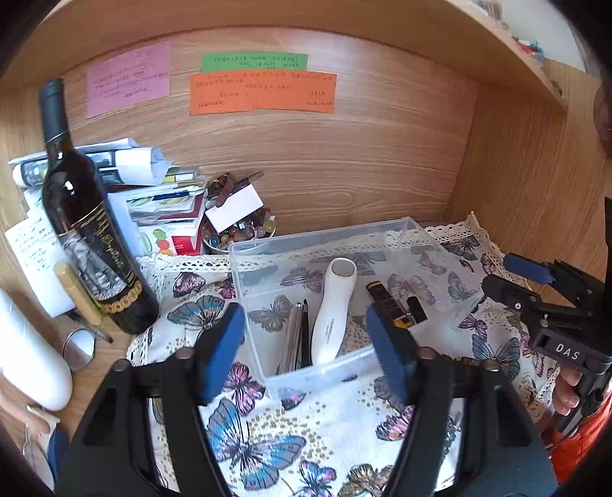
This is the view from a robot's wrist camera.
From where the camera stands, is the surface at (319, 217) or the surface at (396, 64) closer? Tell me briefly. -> The surface at (396, 64), I think.
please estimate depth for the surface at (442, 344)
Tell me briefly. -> 23.7 centimetres or so.
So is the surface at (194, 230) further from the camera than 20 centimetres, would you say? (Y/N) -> Y.
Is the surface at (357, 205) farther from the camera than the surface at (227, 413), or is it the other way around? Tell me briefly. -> That's the surface at (357, 205).
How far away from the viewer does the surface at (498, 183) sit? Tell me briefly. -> It's 32.4 centimetres away.
